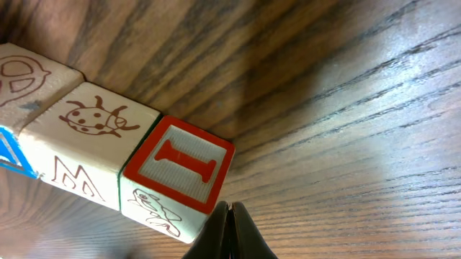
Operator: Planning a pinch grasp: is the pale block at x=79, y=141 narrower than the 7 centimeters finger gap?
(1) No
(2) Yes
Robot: 2
